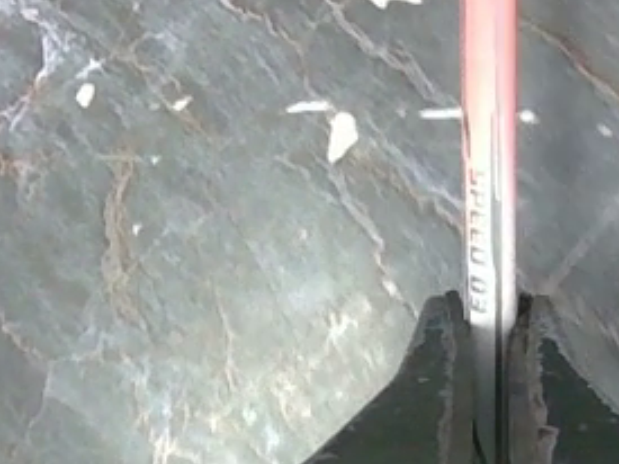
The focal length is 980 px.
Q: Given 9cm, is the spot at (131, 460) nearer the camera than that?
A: no
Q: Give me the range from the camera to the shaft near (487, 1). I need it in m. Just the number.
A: 0.145
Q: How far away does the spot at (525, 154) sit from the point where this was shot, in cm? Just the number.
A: 15.4
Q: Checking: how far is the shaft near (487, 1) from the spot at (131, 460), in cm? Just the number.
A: 10.3
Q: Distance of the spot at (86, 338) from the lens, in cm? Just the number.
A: 18.0
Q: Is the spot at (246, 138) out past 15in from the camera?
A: no
